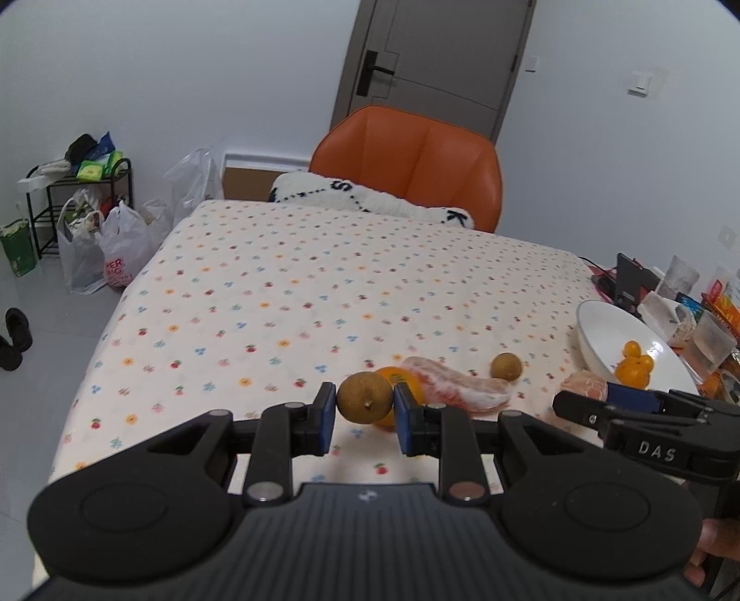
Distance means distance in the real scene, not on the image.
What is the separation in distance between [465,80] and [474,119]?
21.8cm

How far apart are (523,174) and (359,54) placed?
37.74 inches

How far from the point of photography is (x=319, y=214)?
0.468 m

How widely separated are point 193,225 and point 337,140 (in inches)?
20.66

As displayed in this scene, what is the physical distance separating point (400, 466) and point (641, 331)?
389 millimetres

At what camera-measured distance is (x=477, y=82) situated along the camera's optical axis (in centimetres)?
142.2

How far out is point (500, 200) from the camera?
2.378 feet

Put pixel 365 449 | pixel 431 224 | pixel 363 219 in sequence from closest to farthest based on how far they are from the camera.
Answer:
pixel 365 449
pixel 363 219
pixel 431 224

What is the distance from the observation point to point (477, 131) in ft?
5.223

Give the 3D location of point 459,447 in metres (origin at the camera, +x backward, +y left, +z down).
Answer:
(-0.078, -0.023, 0.034)

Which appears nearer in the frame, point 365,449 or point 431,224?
point 365,449

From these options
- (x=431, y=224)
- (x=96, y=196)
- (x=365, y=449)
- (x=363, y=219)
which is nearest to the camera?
(x=365, y=449)

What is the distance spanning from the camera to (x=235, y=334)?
24.8 centimetres

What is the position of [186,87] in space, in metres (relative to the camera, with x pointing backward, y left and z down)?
(-1.189, 0.844, -1.031)

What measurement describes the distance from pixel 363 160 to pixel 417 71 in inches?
38.62

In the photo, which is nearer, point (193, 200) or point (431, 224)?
point (431, 224)

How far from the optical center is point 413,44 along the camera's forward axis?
4.148ft

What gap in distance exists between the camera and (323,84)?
1.345 meters

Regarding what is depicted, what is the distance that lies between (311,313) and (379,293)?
0.252 feet

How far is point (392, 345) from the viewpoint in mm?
280

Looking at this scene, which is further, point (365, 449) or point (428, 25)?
point (428, 25)

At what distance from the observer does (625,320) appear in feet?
1.190

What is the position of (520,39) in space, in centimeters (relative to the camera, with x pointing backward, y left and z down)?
(-126.5, -80.9, -143.2)
